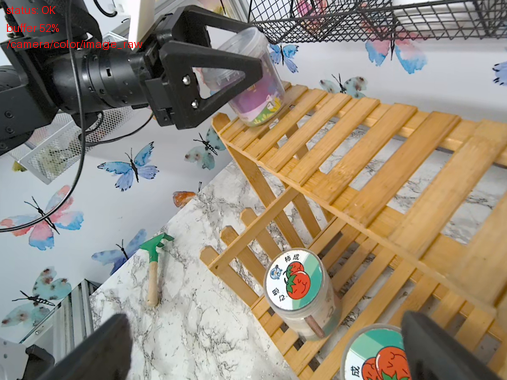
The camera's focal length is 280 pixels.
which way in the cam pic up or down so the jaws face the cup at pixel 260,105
For the fingers to point right at the cup at pixel 260,105, the wrist-cam view says move up.
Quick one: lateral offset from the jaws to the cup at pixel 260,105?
In the left-right direction, the cup at pixel 260,105 is displaced from the claw by 0.001 m to the left.
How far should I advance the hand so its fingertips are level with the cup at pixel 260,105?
Looking down the gripper's axis, the fingertips are behind the cup at pixel 260,105 by 0.207 m.
